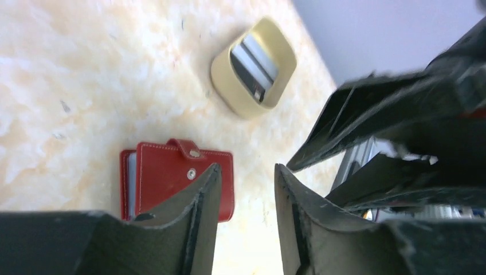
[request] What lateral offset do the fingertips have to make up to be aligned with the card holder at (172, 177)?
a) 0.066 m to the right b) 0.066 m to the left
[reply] b
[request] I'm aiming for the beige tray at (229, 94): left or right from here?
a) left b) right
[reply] a
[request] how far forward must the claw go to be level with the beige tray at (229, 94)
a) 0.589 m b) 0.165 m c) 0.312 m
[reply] b
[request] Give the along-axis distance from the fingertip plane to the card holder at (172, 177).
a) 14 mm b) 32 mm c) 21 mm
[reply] b
